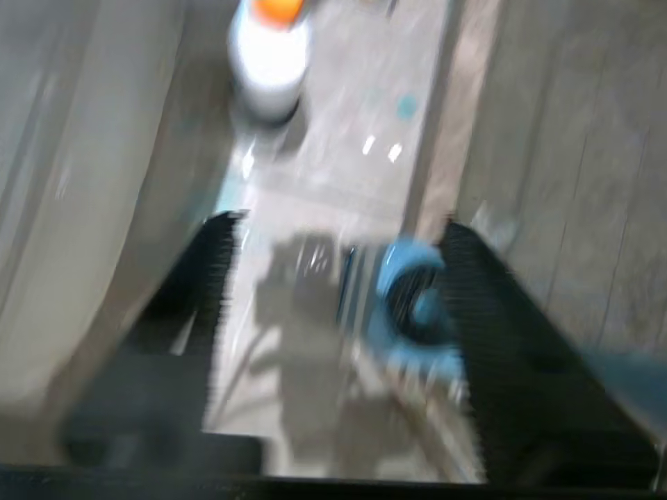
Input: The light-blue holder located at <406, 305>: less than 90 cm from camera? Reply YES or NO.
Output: YES
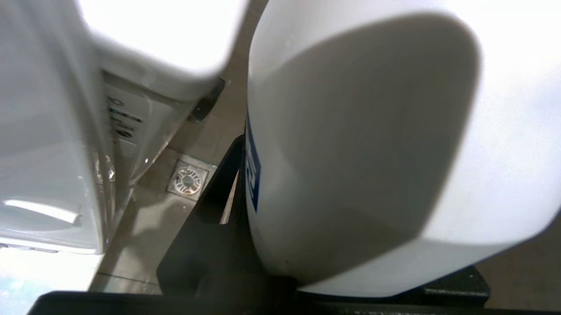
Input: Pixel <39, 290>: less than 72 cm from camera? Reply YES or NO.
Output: YES
